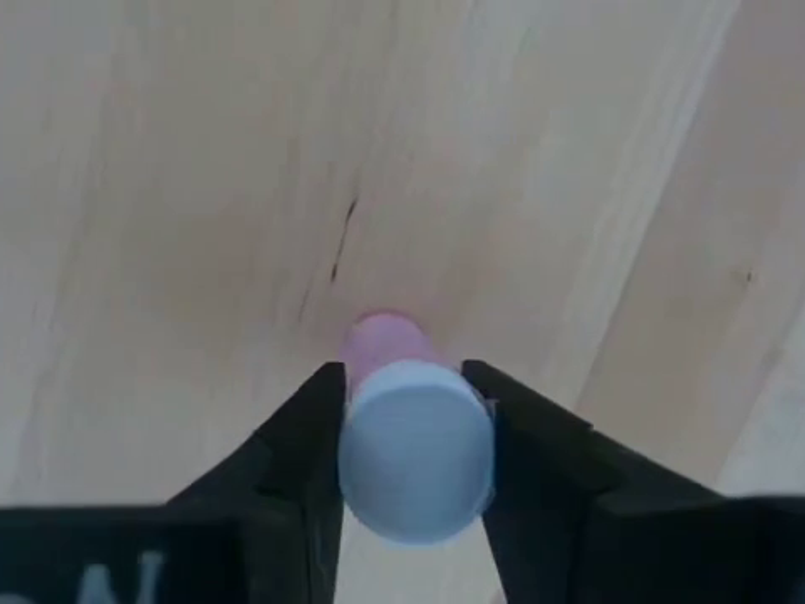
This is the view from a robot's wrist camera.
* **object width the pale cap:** 23 millimeters
